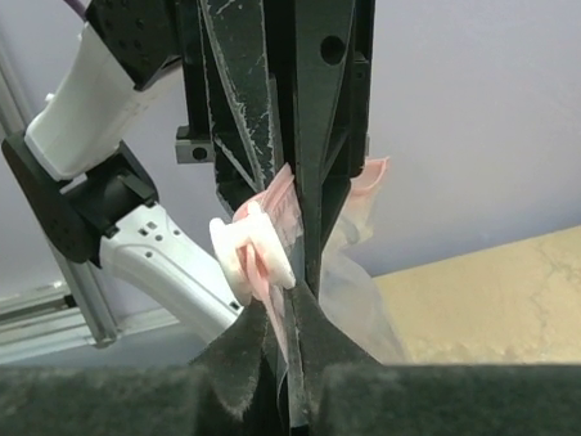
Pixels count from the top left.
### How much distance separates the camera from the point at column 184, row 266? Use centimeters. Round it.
approximately 48 cm

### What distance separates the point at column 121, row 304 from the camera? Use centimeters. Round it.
approximately 76 cm

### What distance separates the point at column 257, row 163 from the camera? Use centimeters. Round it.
approximately 17 cm

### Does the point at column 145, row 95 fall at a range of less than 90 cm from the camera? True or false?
true

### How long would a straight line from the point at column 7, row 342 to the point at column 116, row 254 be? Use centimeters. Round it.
approximately 43 cm

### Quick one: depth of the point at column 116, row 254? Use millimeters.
approximately 482 mm

